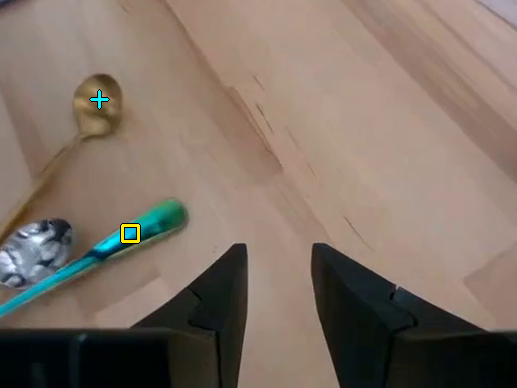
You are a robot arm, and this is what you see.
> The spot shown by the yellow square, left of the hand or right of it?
left
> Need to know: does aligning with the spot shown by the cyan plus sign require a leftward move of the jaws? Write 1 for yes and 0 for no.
1
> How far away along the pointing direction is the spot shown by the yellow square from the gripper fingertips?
3.0 inches
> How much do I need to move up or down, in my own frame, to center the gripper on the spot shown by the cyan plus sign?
up 1.4 inches
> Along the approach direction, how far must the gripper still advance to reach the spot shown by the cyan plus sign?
5.2 inches
